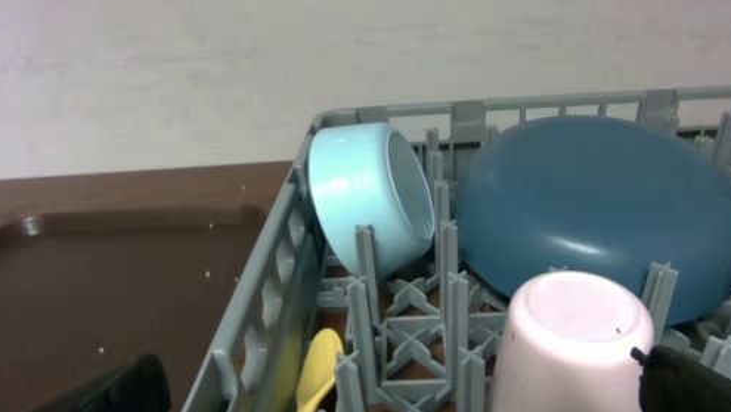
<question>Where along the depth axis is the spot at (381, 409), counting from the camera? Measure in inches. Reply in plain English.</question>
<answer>Looking through the camera, the spot at (381, 409) is about 11.1 inches away.</answer>
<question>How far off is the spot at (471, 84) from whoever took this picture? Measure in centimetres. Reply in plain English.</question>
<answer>Measured from the camera, the spot at (471, 84) is 57.6 centimetres away.</answer>
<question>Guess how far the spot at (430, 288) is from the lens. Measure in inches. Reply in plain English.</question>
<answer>In this image, the depth of the spot at (430, 288) is roughly 14.4 inches.</answer>
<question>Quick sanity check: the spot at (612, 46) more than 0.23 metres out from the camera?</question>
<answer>Yes</answer>
